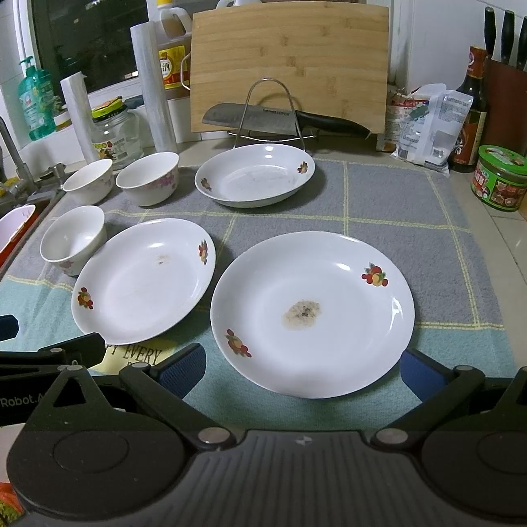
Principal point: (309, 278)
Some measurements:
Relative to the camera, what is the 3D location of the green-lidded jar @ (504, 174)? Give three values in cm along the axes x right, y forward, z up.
(30.4, 36.5, 15.5)

